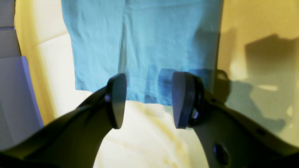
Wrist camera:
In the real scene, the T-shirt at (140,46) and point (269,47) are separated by 14.0cm, point to point.
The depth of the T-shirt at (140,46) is 18.0cm.
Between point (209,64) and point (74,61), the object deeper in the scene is point (74,61).
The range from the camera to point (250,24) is 11.3cm.
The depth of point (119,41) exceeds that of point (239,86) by 6.9cm.
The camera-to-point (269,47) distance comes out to 11.0cm.
